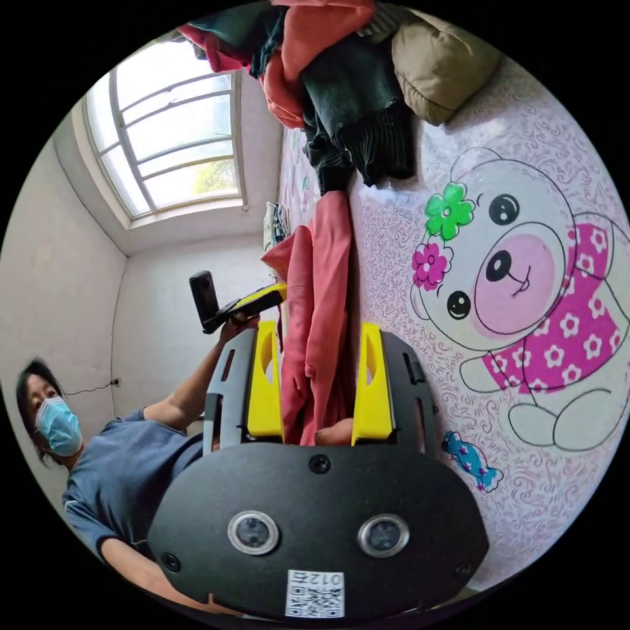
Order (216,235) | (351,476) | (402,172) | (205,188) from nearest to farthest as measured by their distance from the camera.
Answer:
1. (351,476)
2. (402,172)
3. (205,188)
4. (216,235)

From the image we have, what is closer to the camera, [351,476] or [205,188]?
[351,476]

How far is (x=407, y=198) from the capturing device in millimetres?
122

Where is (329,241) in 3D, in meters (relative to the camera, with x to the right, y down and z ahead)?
(0.020, -0.113, 0.249)

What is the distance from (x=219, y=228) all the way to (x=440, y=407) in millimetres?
3347

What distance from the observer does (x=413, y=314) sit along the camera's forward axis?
0.141 m

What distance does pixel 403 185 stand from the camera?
123mm

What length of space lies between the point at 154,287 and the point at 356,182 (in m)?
3.368

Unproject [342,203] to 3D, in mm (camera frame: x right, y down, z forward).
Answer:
(38, -169, 234)

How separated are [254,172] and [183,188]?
1.156 metres

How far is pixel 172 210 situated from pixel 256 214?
54.47 inches

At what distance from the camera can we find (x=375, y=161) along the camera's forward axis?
113mm

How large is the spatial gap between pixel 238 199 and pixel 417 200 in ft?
10.082

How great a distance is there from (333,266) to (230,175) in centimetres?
292.9

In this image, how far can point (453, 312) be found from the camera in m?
0.099

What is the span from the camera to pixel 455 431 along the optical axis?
0.299ft

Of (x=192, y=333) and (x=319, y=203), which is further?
(x=192, y=333)

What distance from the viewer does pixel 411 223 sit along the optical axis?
12.6cm

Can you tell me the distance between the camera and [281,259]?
0.385 m

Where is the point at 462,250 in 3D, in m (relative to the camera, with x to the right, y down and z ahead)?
(0.088, -0.042, 0.085)

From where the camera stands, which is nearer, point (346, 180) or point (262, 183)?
point (346, 180)

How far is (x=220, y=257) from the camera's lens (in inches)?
105.70

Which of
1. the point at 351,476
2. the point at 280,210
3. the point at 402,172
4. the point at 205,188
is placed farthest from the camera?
the point at 205,188
